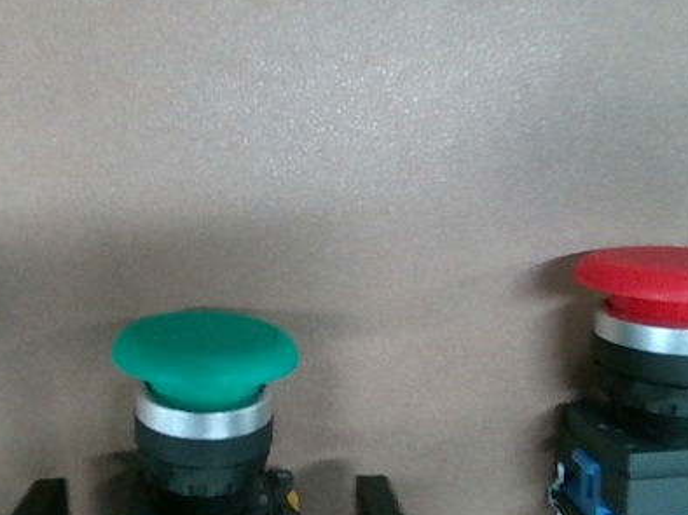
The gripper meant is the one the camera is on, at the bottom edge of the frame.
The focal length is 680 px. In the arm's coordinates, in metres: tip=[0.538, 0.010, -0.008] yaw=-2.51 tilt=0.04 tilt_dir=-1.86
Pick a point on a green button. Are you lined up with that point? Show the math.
Green button: at (203, 466)
Spot straight below the gripper: (211, 503)
Gap right in the image ≈ 0.000 m
Gap up in the image ≈ 0.022 m
Image right, in the arm's axes = (cos(yaw), sin(yaw)) = (cos(-2.51), sin(-2.51)) = (-0.807, -0.590)
Image up, in the arm's axes = (-sin(yaw), cos(yaw)) = (0.590, -0.807)
Move = gap right × image right + gap up × image up = 0.000 × (-0.807, -0.590) + 0.022 × (0.590, -0.807) = (0.013, -0.018) m
Target = tip + move = (0.538, 0.010) + (0.013, -0.018) = (0.551, -0.008) m
Distance to move = √(0.013² + (-0.018)²) = 0.022 m
Lined up (within 0.02 m)? 0.022 ≥ 0.02, so no
